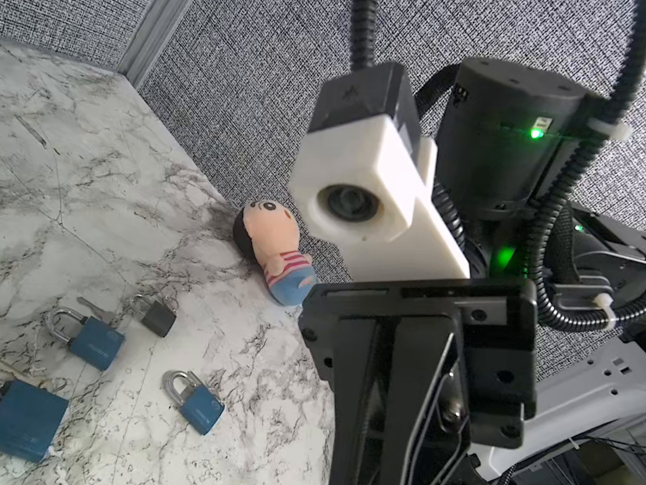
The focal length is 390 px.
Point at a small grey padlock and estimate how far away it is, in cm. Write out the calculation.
Pixel: (158, 316)
Edges: (131, 297), (171, 327)
Size in pixels = sqrt((171 - 131)^2 + (327 - 297)^2) = 50 px
True size: about 5.2 cm
Distance from the camera = focal length * true size / size in pixels = 390 * 5.2 / 50 = 40.6 cm
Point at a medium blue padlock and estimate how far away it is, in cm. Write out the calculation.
Pixel: (96, 345)
Edges: (49, 311), (116, 355)
Size in pixels = sqrt((116 - 49)^2 + (355 - 311)^2) = 80 px
True size: about 6.7 cm
Distance from the camera = focal length * true size / size in pixels = 390 * 6.7 / 80 = 32.7 cm
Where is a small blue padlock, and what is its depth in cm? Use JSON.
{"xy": [19, 430], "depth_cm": 25.5}
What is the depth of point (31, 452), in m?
0.255
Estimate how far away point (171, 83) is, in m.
0.754
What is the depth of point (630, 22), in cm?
54.7
